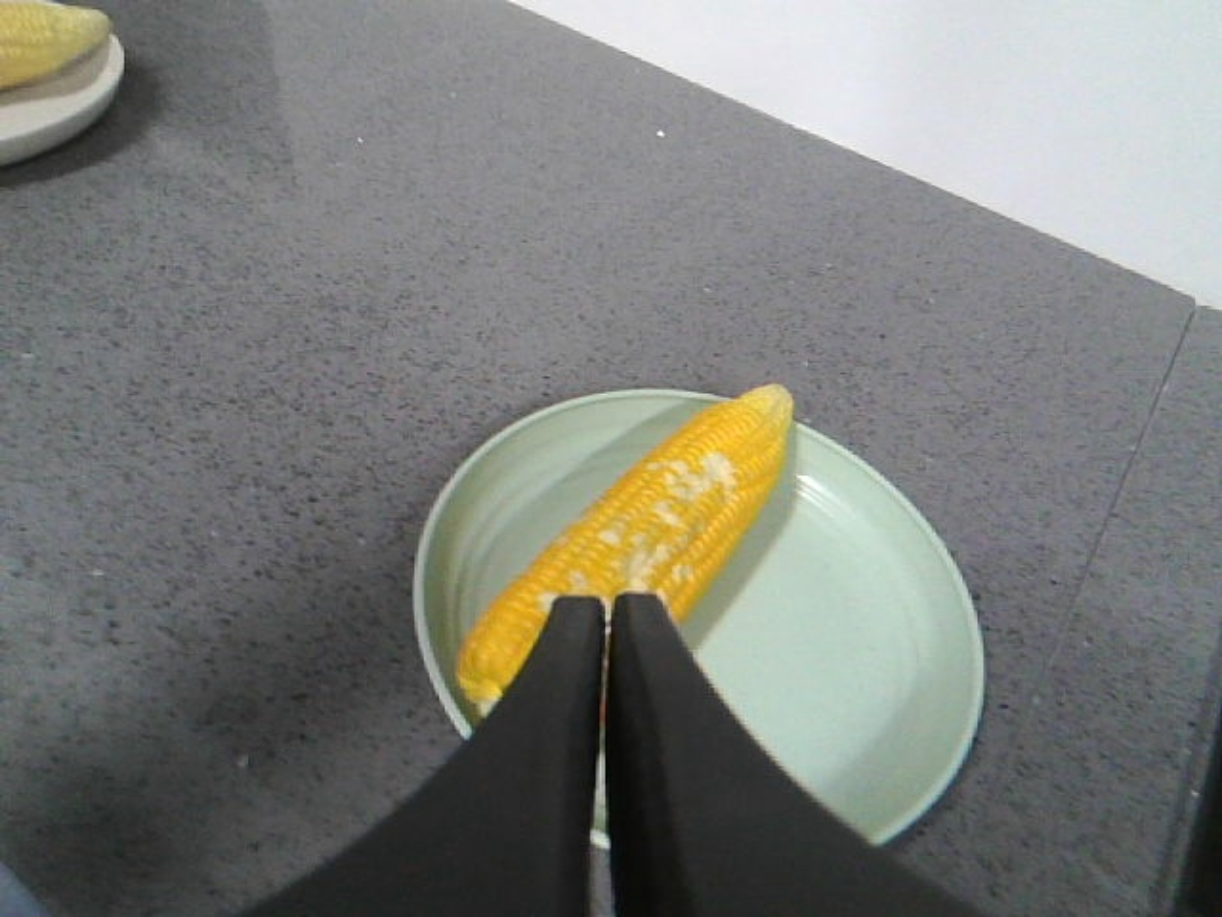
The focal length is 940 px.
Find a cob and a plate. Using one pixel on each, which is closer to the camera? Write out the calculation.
Cob: at (673, 520), depth ≈ 31.8 cm
Plate: at (833, 631), depth ≈ 35.0 cm
Compare the depths: 31.8 < 35.0
Answer: cob
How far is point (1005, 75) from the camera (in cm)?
56.8
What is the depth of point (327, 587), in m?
0.339
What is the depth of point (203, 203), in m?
0.491
